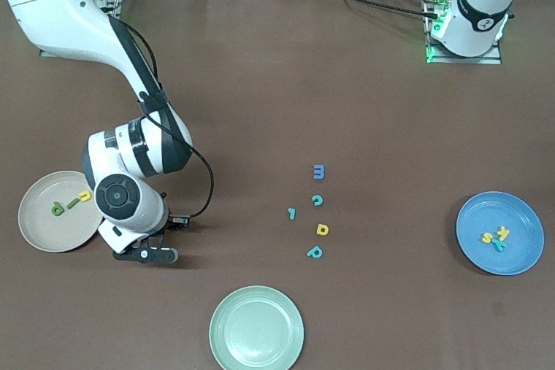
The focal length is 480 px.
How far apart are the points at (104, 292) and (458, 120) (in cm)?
95.0
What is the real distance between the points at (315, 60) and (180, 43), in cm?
36.6
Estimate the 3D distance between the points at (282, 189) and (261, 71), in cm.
32.9
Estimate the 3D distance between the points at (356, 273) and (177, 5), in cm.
87.3
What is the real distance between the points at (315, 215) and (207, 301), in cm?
31.9
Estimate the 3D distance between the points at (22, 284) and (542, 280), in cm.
116.2
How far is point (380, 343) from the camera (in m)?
1.025
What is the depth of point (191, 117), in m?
1.205
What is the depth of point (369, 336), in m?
1.029
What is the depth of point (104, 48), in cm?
70.5
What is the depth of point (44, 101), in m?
1.223
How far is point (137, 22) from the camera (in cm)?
130.1
